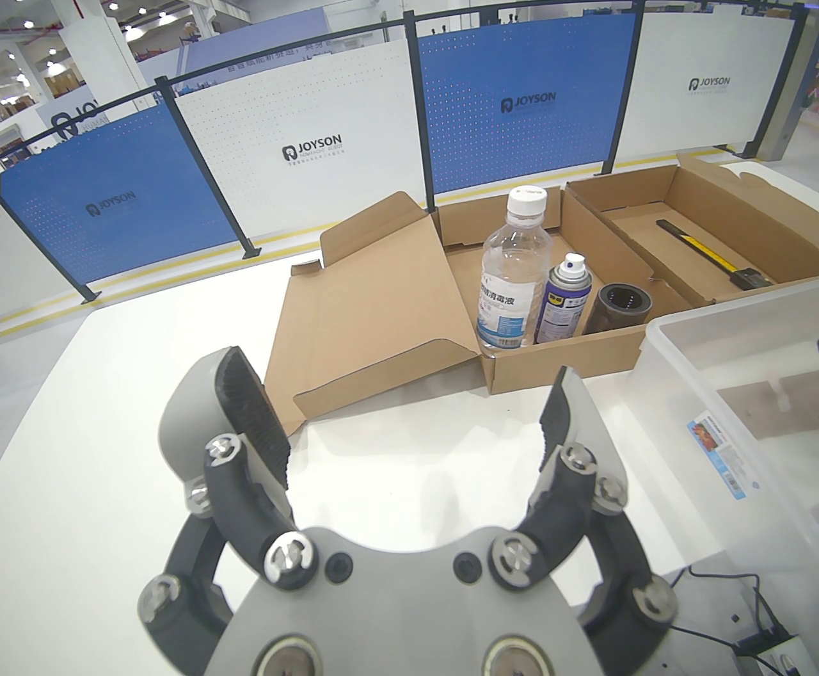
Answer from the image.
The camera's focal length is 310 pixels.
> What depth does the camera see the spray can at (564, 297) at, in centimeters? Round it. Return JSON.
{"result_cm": 30}
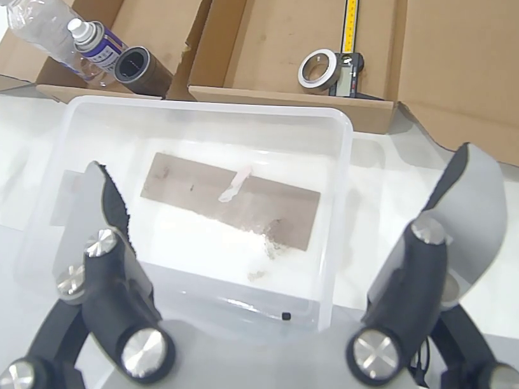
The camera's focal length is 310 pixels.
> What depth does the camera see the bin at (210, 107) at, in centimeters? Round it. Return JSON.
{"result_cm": 29}
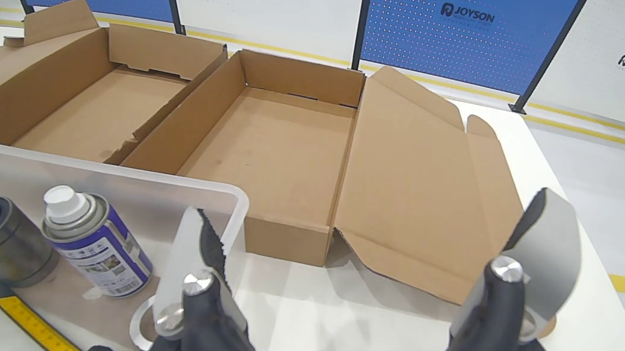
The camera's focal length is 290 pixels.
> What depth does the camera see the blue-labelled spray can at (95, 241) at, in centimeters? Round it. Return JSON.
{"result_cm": 19}
